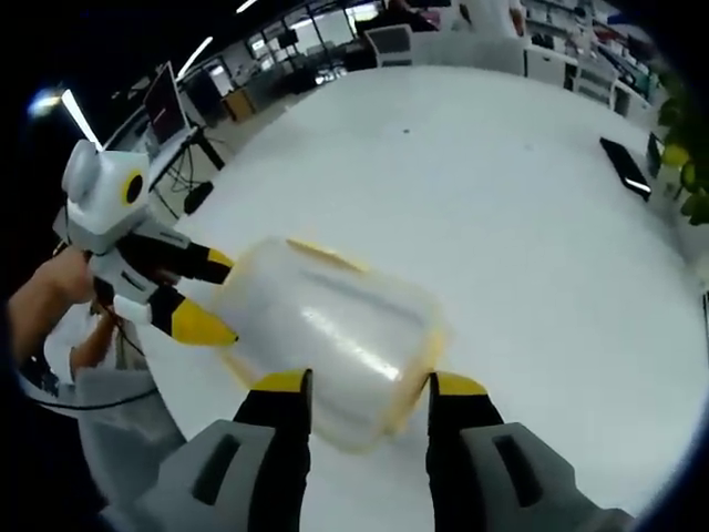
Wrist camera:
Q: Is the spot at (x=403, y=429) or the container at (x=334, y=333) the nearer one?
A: spot at (x=403, y=429)
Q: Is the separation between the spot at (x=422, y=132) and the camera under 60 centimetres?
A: yes
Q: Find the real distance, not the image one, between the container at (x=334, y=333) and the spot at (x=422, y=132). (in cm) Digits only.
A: 34.2
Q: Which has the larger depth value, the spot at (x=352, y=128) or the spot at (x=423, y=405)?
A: spot at (x=352, y=128)
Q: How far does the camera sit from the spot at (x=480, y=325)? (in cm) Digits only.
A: 17.7
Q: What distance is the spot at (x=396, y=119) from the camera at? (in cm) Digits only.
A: 38.4
